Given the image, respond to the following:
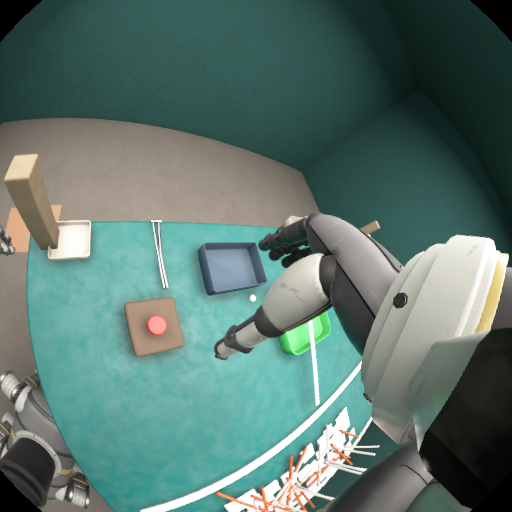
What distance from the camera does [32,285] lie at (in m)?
0.281

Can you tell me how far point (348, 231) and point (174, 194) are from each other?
1.705 m

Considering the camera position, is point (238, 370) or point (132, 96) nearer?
point (238, 370)

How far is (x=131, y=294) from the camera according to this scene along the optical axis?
470 mm

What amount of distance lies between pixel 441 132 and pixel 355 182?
1.584 meters

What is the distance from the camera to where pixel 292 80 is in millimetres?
1529

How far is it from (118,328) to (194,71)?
202.4 cm

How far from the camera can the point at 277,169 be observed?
9.154 ft

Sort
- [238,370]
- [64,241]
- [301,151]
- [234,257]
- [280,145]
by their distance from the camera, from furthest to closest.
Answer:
[301,151] > [280,145] > [234,257] > [238,370] > [64,241]

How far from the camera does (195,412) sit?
0.435 m

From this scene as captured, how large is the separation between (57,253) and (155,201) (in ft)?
3.802

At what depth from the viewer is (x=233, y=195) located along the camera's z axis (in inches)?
77.89

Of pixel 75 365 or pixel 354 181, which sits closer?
pixel 75 365

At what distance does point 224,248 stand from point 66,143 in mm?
1795

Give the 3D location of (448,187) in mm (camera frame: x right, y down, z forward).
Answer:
(2395, -852, 1573)

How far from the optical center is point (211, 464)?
0.367 metres

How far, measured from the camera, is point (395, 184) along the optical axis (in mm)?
2141

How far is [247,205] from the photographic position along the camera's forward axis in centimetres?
205.2

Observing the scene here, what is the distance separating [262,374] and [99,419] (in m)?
0.542

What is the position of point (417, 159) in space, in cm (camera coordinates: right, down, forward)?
(213.8, -127.7, 183.3)

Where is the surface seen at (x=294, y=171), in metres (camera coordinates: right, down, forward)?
(0.649, -1.423, 3.141)

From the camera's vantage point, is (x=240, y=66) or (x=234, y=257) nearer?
(x=234, y=257)

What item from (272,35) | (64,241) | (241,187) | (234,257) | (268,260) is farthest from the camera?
(241,187)
